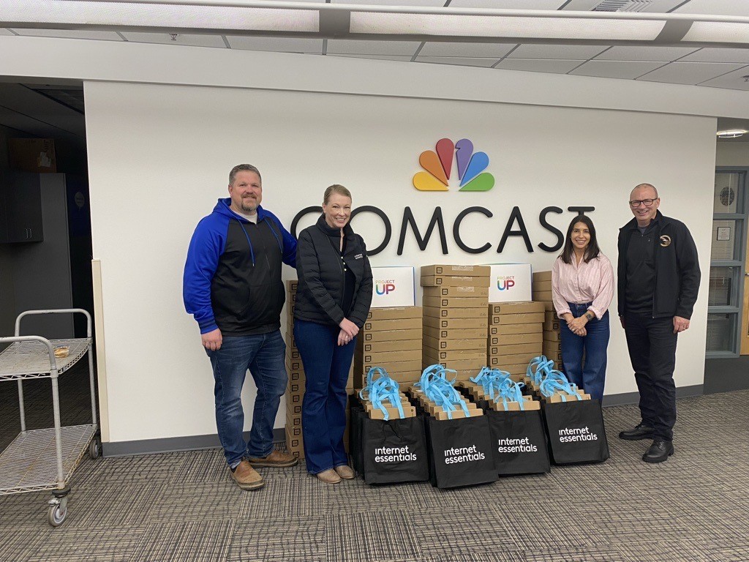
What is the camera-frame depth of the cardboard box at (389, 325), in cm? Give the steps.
Edge pixels: (364, 325), (422, 322)
True size parallel to the image plane ≈ 35.8 cm
Size in pixels = √((422 − 364)² + (325 − 322)²) = 58 px
Focal length ≈ 510 px
Depth = focal length × true size / size in pixels = 510 × 35.8 / 58 = 314.8 cm
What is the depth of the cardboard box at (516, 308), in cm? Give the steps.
Edge pixels: (488, 309), (545, 307)
True size parallel to the image plane ≈ 38.1 cm
Size in pixels = √((545 − 488)² + (309 − 307)²) = 57 px
Depth = focal length × true size / size in pixels = 510 × 38.1 / 57 = 340.9 cm
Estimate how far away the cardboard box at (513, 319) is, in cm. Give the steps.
Edge pixels: (489, 320), (544, 318)
True size parallel to the image plane ≈ 37.1 cm
Size in pixels = √((544 − 489)² + (320 − 318)²) = 55 px
Depth = focal length × true size / size in pixels = 510 × 37.1 / 55 = 344.0 cm
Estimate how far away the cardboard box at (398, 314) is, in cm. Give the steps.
Edge pixels: (368, 314), (422, 311)
True size parallel to the image plane ≈ 33.2 cm
Size in pixels = √((422 − 368)² + (314 − 311)²) = 54 px
Depth = focal length × true size / size in pixels = 510 × 33.2 / 54 = 313.6 cm
